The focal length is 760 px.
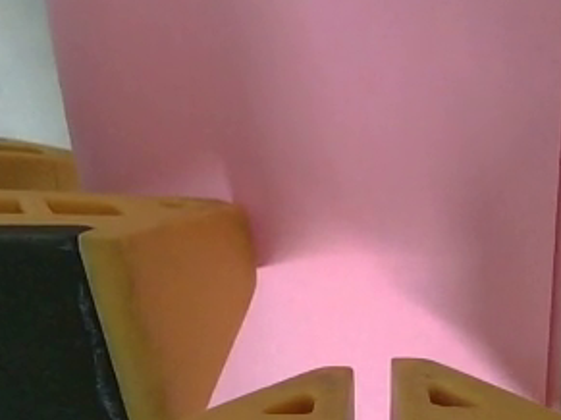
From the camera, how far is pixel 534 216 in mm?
83

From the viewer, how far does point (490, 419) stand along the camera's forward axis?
0.076 m

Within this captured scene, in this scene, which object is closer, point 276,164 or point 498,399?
point 498,399

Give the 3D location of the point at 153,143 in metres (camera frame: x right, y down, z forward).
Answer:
(-0.023, -0.013, 0.143)

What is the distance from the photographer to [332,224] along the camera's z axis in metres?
0.115

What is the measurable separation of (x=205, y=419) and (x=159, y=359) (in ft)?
0.067

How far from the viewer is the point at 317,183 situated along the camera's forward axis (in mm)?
114

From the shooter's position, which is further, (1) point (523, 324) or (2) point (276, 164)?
(2) point (276, 164)

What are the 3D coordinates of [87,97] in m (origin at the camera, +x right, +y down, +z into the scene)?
(-0.037, -0.022, 0.151)

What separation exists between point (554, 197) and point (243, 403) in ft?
0.130

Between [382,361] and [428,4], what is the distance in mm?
58

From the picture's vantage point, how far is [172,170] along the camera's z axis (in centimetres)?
14.3

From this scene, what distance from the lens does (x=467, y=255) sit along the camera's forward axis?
9.4 centimetres

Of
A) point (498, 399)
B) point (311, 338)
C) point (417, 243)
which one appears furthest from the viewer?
point (311, 338)

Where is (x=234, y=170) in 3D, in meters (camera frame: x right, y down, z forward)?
(-0.008, -0.007, 0.131)

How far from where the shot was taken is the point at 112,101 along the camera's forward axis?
14.5 centimetres

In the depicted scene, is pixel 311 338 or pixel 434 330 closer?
pixel 434 330

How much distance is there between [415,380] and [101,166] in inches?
3.61

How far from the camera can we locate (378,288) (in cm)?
11.2

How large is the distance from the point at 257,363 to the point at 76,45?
0.070 m

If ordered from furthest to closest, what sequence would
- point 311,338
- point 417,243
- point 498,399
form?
point 311,338 → point 417,243 → point 498,399

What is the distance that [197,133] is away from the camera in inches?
5.25
